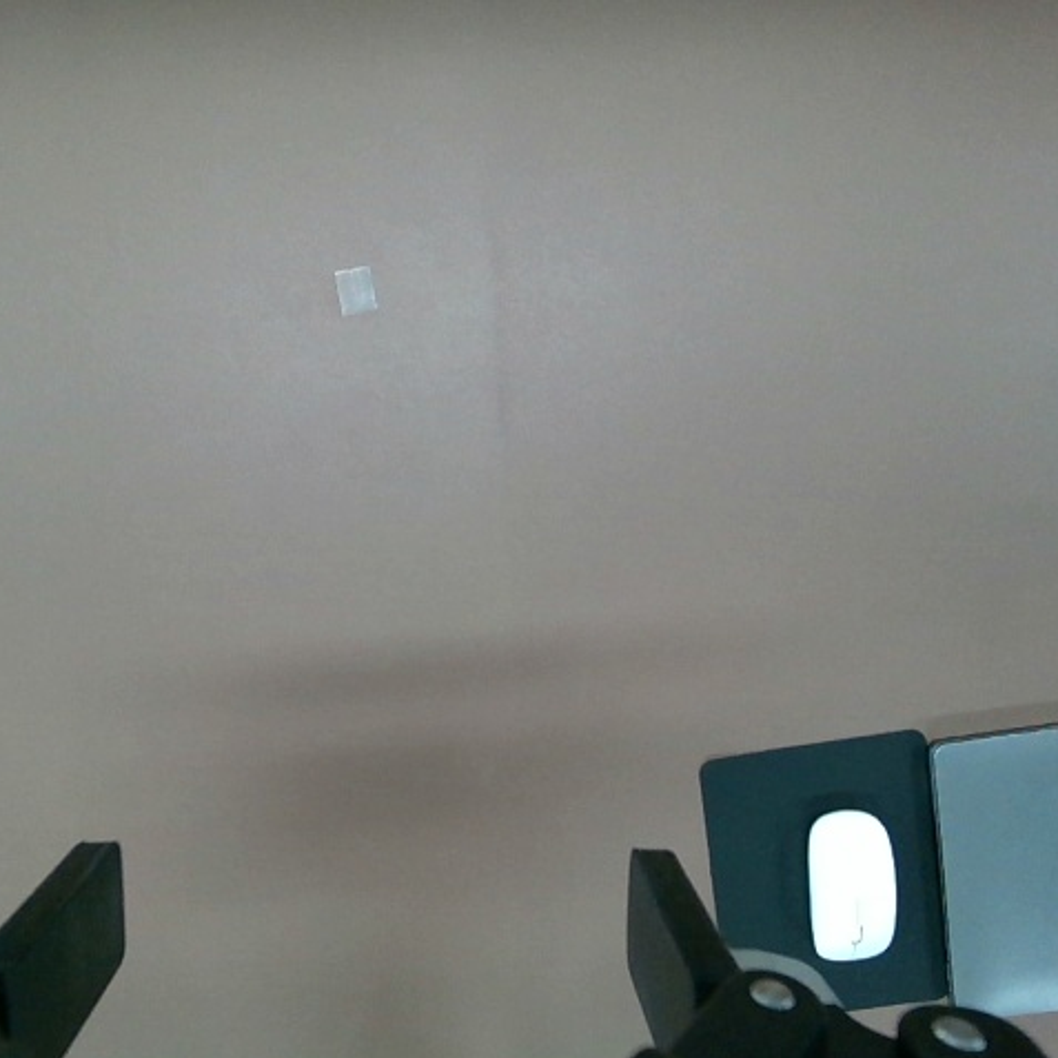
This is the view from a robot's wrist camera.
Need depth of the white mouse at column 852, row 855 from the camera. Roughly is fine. 60 cm
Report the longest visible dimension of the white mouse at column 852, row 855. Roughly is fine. 11 cm
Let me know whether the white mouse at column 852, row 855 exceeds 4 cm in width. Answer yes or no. yes
